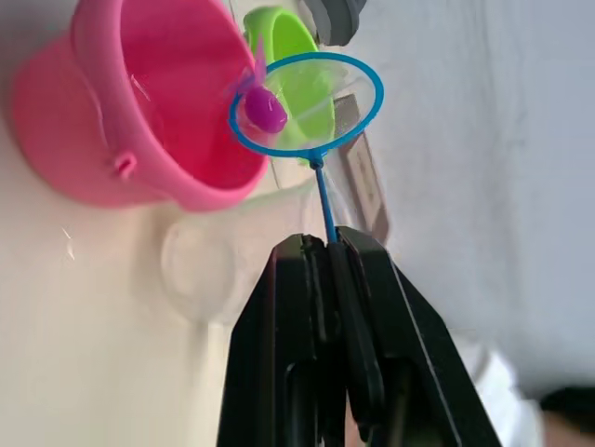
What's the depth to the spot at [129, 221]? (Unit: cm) around 22.8 cm
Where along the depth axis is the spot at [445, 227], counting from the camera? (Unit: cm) around 74.6 cm
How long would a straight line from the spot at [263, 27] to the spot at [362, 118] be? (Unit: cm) around 11.9 cm
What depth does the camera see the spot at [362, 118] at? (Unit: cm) around 18.5 cm
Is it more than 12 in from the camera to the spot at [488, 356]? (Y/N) Y
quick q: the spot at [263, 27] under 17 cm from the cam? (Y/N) N
